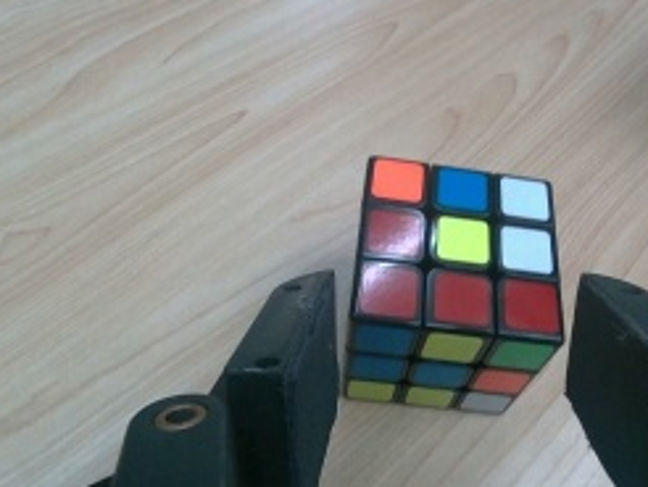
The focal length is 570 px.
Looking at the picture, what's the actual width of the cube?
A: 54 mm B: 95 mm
A
